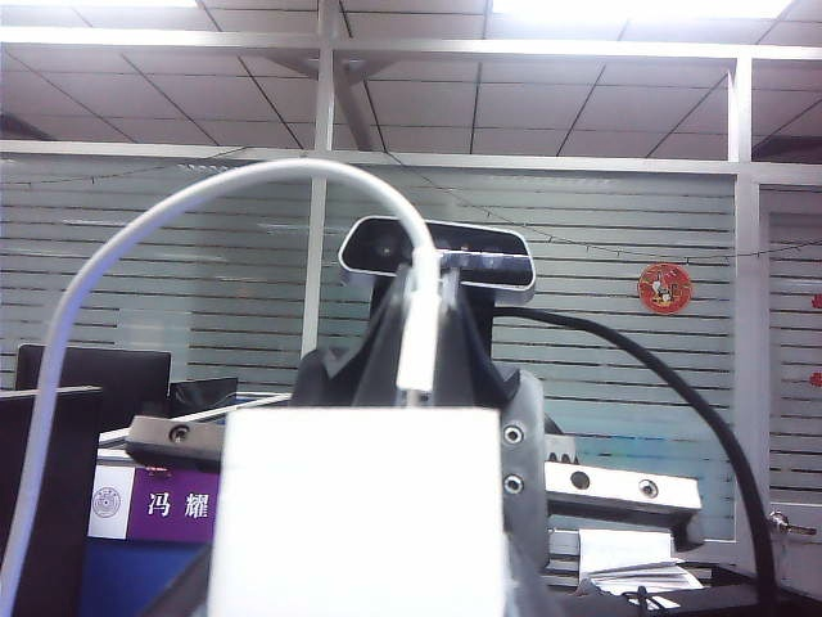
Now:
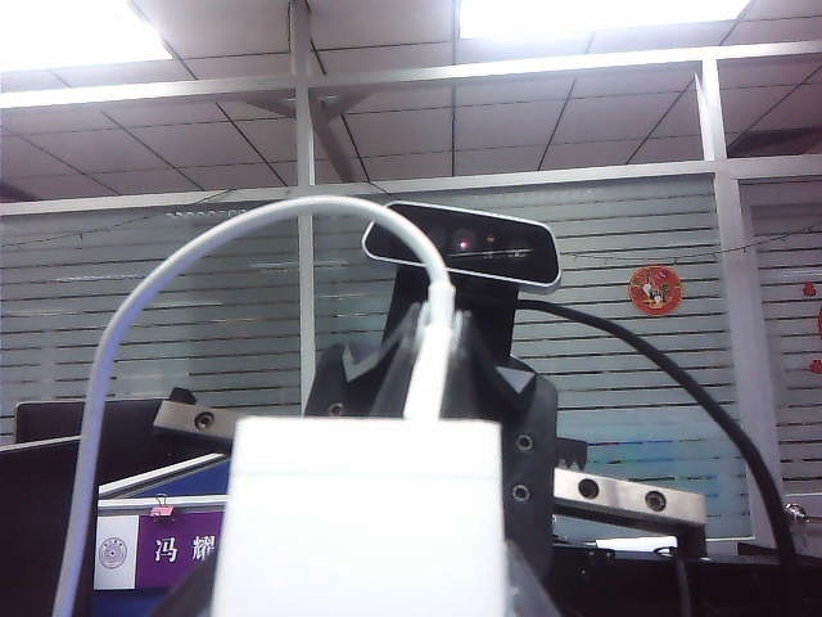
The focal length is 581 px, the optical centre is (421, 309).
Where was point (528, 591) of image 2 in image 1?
on the gripper
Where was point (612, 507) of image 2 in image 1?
moved
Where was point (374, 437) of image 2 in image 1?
moved
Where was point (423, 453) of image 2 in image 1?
moved
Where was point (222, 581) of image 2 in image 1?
on the gripper
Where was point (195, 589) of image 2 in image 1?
on the gripper
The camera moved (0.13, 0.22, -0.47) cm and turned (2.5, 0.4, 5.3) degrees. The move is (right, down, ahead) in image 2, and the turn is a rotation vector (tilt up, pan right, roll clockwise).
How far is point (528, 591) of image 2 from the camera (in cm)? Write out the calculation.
Match in image 1: it moves with the camera, so can't triangulate
Depth by eye ~ 8.2 cm
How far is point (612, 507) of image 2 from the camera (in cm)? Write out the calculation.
Match in image 1: it moved, so can't triangulate
Depth by eye ~ 18.5 cm
